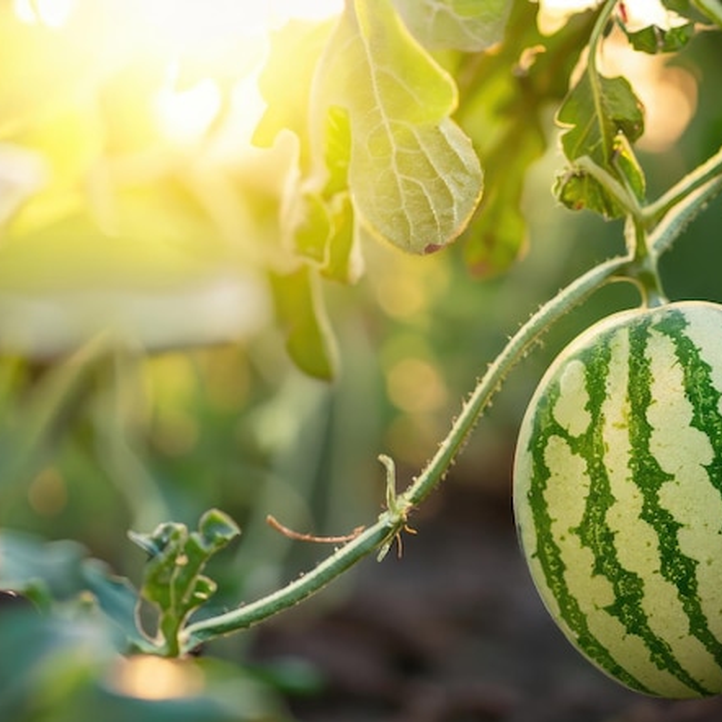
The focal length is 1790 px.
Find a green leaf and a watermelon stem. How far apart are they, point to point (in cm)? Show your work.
Green leaf: pixel (38, 574), depth: about 62.5 cm
Watermelon stem: pixel (425, 477), depth: about 54.6 cm
Offset across the image: about 14.1 cm
Depth offset = 62.5 - 54.6 = 7.9 cm
Total distance = sqrt(offset across the image^2 + depth offset^2) = sqrt(14.1^2 + 7.9^2) = 16.2 cm
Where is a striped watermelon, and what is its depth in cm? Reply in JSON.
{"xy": [690, 502], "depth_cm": 53.0}
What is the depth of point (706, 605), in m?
0.534
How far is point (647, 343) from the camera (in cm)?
55.4
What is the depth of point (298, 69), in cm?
60.8
